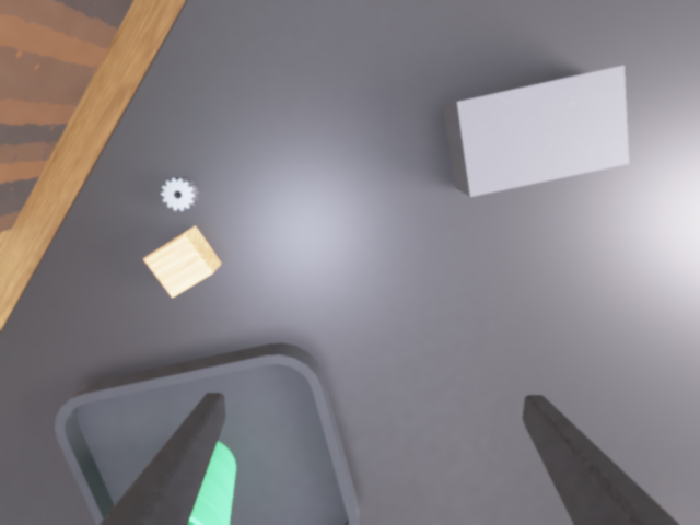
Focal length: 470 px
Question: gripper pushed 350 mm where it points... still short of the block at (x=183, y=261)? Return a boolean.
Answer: False

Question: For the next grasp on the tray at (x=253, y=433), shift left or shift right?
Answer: Left.

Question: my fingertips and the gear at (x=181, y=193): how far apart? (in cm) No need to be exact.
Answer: About 21 cm.

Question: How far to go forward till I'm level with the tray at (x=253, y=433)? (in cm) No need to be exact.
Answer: About 16 cm.

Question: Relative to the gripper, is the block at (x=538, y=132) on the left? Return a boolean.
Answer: False

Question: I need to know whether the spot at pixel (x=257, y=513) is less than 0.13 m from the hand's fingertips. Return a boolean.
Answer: False

